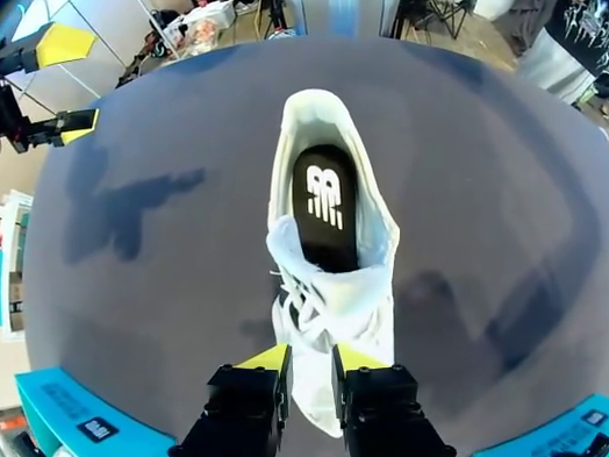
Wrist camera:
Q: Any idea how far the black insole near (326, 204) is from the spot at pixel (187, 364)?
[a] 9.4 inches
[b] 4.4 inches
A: [a] 9.4 inches
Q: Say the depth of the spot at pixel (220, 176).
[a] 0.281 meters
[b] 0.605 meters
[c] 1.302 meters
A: [a] 0.281 meters
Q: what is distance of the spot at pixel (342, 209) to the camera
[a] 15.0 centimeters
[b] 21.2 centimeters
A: [b] 21.2 centimeters
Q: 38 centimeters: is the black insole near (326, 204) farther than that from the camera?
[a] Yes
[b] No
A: [b] No
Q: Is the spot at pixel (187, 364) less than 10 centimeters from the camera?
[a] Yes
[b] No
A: [b] No
